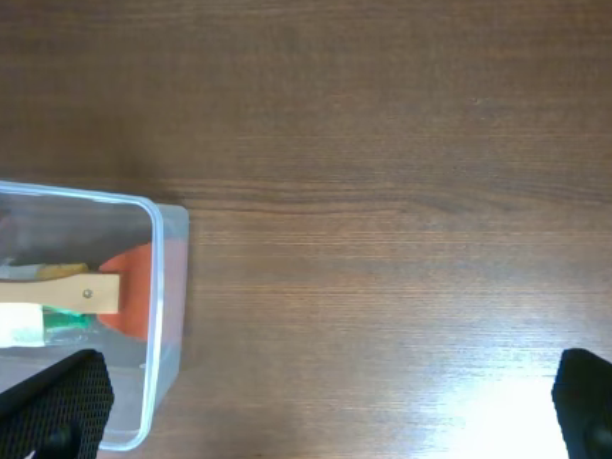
- gripper to the wooden handle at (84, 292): go left or go right?
= left
- tcp to the wooden handle along the approach axis, how far
Use cm.
= 25.0
